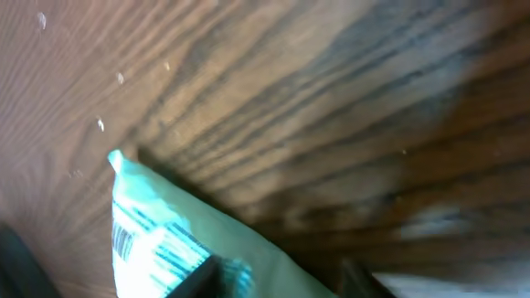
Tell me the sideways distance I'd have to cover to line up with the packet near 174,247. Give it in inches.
1.5 inches to the left
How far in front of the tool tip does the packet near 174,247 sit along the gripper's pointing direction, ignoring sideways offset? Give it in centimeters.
1.3 centimeters
